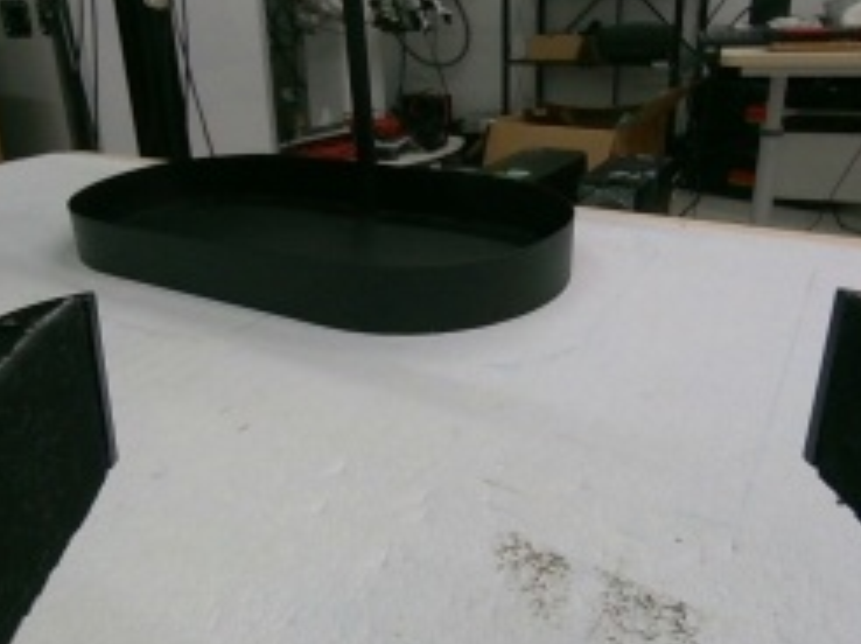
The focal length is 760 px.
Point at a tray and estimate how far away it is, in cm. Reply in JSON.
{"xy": [271, 257], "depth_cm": 32.8}
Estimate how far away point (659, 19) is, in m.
2.959
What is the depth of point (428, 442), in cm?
23.9
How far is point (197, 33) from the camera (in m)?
2.139
